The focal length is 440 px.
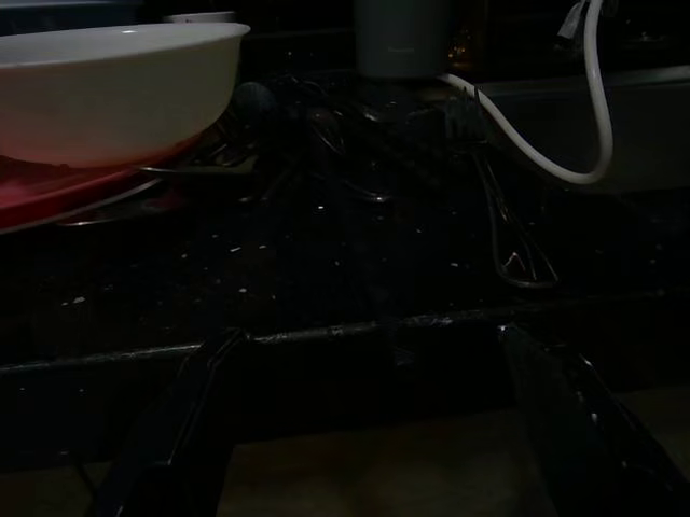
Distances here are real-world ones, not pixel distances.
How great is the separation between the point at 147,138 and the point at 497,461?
0.231m

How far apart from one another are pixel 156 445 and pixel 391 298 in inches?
3.56

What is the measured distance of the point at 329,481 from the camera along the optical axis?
21.5 cm

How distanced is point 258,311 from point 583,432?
10.1 centimetres

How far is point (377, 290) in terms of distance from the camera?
15.0 centimetres

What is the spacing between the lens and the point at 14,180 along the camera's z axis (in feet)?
0.642

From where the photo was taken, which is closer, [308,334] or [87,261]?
[308,334]

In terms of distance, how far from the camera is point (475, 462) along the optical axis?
0.219m

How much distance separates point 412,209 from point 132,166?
0.130m

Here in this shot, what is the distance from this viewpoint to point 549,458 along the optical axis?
8.2 cm

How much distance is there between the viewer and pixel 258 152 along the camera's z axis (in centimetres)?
26.2

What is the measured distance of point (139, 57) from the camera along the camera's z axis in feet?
0.545

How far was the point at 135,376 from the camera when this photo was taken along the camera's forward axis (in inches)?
5.34

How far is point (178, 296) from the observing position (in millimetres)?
156

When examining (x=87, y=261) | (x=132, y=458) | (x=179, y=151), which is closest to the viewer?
(x=132, y=458)

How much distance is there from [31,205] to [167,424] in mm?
149

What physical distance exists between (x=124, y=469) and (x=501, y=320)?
0.356 ft

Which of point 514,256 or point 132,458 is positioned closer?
point 132,458

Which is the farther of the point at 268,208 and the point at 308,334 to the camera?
the point at 268,208

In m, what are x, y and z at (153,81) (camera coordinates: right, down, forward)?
(-0.079, -0.071, 0.176)

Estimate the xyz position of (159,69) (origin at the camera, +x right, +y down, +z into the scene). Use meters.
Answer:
(-0.076, -0.075, 0.175)

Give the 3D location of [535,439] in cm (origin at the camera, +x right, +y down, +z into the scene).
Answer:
(3.8, 3.8, 8.7)

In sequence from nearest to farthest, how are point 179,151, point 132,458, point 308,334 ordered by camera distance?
point 132,458, point 308,334, point 179,151
